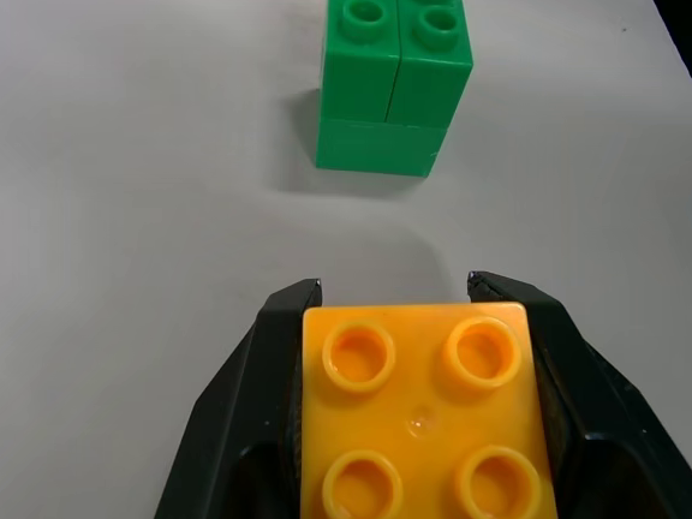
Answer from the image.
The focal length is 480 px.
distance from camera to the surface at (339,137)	5 in
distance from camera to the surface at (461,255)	5 in
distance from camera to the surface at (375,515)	2 in
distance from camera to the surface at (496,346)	3 in
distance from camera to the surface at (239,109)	6 in
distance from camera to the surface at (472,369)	3 in
